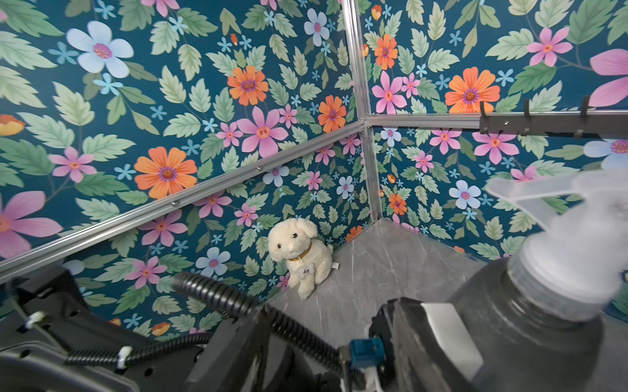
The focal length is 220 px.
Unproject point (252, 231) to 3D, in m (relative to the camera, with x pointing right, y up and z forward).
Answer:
(-0.219, -0.116, 0.675)

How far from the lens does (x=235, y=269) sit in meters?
0.669

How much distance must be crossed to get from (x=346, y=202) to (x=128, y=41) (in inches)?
28.50

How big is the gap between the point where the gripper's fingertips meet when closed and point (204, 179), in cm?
56.0

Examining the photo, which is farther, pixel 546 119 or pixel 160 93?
pixel 160 93

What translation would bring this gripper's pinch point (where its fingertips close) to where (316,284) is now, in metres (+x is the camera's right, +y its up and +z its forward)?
(-0.023, -0.231, 0.617)

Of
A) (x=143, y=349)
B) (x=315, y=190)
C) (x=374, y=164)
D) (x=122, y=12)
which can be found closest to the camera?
(x=143, y=349)

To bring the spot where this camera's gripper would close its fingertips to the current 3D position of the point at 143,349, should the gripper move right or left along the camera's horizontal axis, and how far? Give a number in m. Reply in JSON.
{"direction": "left", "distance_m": 0.168}

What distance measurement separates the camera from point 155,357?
0.202 metres

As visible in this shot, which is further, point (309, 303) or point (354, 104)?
point (354, 104)

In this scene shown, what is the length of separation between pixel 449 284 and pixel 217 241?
66.3 cm

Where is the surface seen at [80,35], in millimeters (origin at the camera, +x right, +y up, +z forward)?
(-434, 258, 392)

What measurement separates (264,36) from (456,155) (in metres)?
0.598

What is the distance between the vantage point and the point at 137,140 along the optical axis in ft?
1.532

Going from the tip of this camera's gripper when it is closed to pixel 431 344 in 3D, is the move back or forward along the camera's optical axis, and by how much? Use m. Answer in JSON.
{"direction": "back", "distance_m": 0.025}

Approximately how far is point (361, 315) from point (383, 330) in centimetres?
53.9

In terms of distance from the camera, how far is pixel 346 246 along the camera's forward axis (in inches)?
33.20

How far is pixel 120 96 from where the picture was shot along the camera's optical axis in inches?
17.24

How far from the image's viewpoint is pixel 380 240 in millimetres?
833

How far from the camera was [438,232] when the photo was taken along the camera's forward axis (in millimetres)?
762

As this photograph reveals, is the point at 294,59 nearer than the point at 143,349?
No

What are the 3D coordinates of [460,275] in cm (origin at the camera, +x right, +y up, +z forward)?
(39.3, -22.7, 63.5)

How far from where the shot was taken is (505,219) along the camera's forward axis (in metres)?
0.581

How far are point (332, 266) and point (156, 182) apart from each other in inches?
21.54

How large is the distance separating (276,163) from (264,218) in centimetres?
16.8

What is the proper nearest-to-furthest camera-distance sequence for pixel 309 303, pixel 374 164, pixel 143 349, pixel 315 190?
1. pixel 143 349
2. pixel 309 303
3. pixel 315 190
4. pixel 374 164

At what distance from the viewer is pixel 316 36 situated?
0.653 meters
